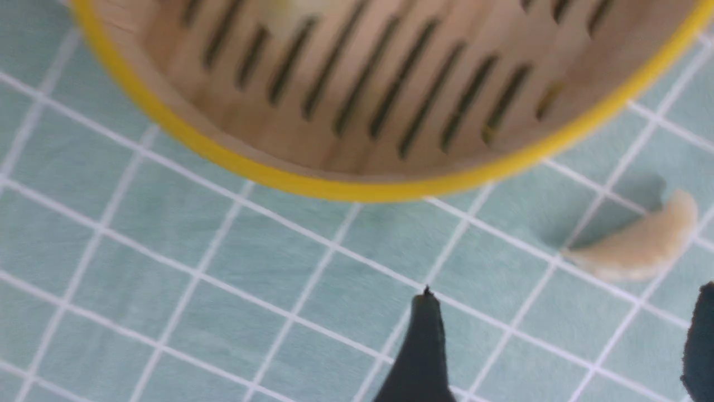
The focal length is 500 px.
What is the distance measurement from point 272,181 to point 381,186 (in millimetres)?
34

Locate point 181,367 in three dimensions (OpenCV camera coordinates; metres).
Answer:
(-0.086, 0.072, 0.235)

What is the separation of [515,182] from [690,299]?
0.331ft

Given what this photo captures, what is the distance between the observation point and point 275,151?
0.191m

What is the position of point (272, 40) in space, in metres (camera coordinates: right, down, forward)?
(-0.034, -0.061, 0.183)

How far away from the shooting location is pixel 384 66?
0.609ft

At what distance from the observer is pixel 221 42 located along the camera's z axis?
18.6cm

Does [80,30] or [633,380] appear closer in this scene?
[80,30]

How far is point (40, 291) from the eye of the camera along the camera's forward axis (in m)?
0.226

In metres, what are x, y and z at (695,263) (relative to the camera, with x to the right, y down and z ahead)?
(0.150, 0.024, 0.232)

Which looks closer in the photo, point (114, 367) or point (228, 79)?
point (228, 79)

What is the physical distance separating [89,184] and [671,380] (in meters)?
0.282

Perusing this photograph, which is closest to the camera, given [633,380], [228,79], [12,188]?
[228,79]

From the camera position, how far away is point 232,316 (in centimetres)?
23.1

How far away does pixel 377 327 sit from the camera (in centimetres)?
23.4

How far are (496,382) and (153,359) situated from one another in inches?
6.31

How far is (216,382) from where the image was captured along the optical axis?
237mm

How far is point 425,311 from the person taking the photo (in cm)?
10.4

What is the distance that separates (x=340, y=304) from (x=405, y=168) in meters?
0.075

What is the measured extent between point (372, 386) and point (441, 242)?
0.251 feet

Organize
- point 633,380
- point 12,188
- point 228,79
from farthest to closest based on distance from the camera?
1. point 633,380
2. point 12,188
3. point 228,79

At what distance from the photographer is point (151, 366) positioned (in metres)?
0.235
